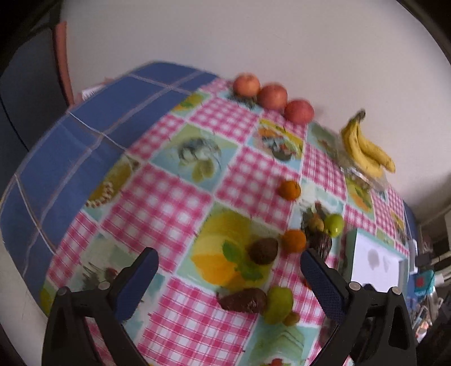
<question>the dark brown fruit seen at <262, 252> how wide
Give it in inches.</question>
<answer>1.5 in</answer>
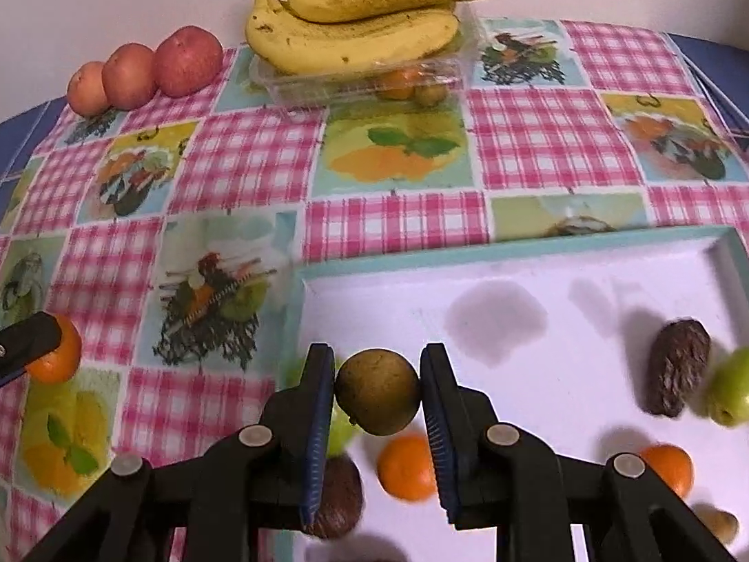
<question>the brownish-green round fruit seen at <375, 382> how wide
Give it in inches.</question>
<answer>1.0 in</answer>
